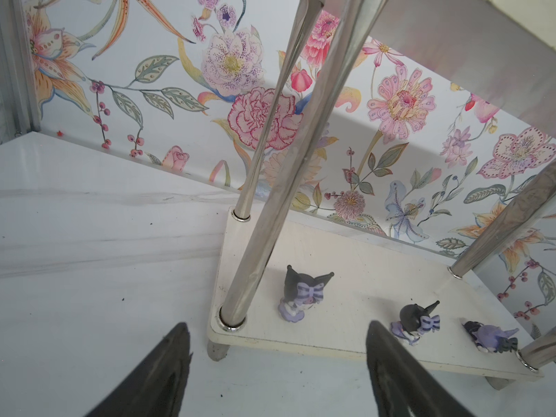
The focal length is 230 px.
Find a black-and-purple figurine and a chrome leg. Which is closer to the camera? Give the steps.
Black-and-purple figurine: at (492, 339), depth ~ 31.9 cm
Chrome leg: at (244, 293), depth ~ 20.5 cm
Depths: 20.5 < 31.9
Answer: chrome leg
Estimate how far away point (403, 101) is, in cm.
51.4
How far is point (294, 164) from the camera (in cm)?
14.3
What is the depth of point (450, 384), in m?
0.356
